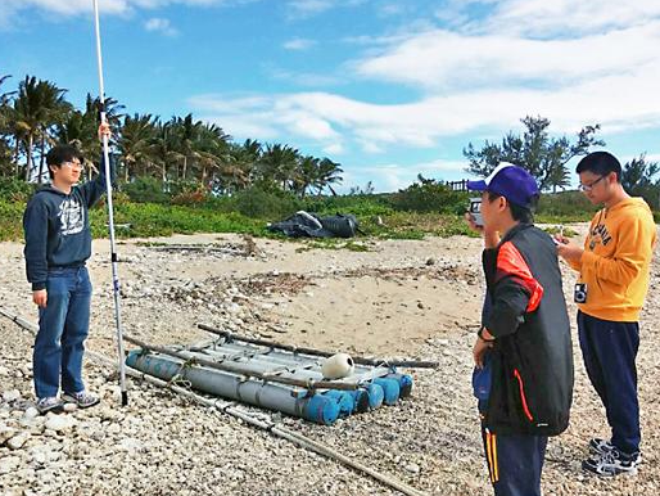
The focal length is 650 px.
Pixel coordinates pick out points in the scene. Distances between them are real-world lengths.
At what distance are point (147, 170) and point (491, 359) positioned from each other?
150 ft

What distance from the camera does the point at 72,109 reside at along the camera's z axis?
3551cm

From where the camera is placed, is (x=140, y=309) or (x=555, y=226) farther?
(x=555, y=226)

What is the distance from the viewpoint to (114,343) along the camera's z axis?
20.3 feet

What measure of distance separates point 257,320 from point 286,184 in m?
45.6

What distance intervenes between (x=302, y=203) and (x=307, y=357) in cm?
2408

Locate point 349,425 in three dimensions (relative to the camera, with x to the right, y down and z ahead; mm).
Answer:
(135, 1213, 4444)

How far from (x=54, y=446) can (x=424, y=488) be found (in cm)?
213

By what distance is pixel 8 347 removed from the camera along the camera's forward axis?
539cm

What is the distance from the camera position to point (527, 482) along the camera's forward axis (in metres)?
2.49

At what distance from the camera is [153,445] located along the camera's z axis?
391cm

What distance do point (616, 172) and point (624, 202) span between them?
0.56 feet

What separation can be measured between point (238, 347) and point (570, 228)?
1815 centimetres

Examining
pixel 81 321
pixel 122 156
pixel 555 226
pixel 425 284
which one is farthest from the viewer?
pixel 122 156

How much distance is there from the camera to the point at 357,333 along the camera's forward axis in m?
7.71

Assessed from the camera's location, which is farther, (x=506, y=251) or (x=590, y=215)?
(x=590, y=215)

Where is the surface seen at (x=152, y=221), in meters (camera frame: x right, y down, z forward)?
(-5.07, -0.75, 18.53)

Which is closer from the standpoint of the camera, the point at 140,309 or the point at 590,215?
the point at 140,309

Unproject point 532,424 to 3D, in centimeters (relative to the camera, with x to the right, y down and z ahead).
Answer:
(74, 65, 242)

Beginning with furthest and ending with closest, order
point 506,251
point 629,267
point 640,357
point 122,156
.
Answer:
point 122,156 → point 640,357 → point 629,267 → point 506,251

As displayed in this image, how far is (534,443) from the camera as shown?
2501mm

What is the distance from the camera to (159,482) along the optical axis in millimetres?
3427

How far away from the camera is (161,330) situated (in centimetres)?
691
